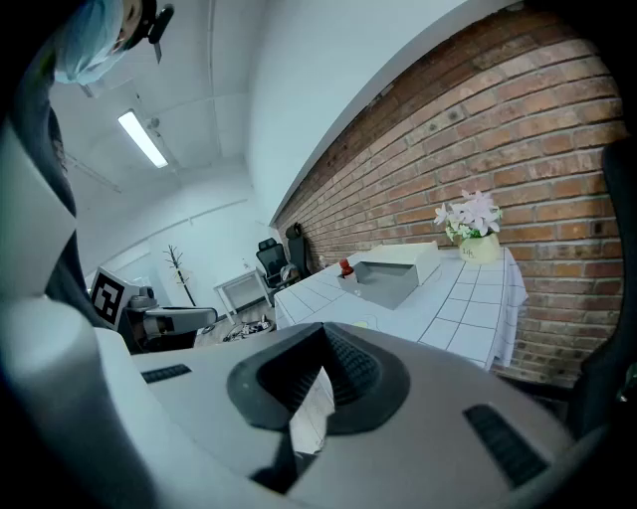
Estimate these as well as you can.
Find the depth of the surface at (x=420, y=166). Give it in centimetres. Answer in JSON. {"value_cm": 47.0}
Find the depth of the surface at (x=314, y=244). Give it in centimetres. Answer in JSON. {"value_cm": 164.8}
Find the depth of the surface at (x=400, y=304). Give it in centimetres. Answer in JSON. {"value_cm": 33.2}
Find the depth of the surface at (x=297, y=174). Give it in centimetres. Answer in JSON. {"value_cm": 105.2}
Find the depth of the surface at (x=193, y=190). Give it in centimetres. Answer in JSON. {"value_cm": 242.6}
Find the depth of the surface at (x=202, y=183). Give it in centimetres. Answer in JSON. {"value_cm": 250.0}
